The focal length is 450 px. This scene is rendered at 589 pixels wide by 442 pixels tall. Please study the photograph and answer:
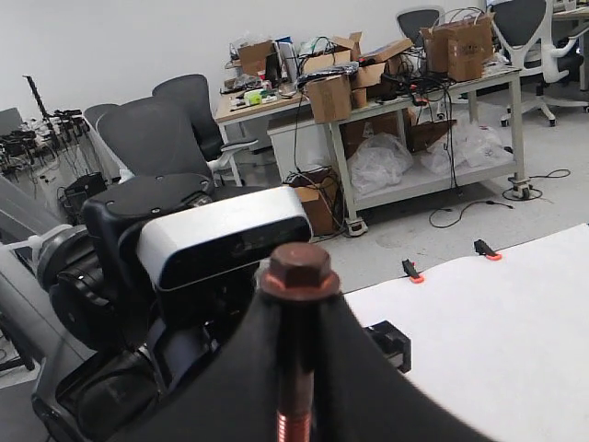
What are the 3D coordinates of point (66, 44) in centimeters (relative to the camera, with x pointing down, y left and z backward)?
(-151.8, 224.8, -435.9)

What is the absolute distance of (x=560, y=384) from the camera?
19.01 inches

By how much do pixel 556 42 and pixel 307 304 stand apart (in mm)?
4535

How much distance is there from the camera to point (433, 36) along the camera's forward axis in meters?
2.660

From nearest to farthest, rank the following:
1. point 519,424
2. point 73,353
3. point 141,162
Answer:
point 73,353 → point 519,424 → point 141,162

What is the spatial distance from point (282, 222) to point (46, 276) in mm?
212

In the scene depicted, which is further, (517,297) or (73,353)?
(517,297)

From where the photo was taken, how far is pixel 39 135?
4.240 m

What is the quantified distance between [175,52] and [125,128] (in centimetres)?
226.0

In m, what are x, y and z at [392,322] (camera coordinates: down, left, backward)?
(0.173, -0.133, -0.644)

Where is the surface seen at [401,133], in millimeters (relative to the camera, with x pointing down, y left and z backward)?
(-484, -718, -3144)

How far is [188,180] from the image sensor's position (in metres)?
0.251

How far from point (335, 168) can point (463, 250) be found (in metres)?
0.972

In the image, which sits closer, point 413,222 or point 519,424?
point 519,424

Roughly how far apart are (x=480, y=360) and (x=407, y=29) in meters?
4.573

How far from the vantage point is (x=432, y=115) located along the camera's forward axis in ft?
10.306

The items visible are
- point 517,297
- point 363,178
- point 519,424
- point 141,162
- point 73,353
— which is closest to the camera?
point 73,353

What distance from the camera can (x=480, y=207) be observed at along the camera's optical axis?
2719 millimetres

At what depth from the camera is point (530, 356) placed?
529 millimetres

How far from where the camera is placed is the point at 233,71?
4.598 metres

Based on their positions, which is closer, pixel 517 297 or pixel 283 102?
pixel 517 297

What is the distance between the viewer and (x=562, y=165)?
9.813 feet

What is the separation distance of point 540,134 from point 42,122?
4.578 m
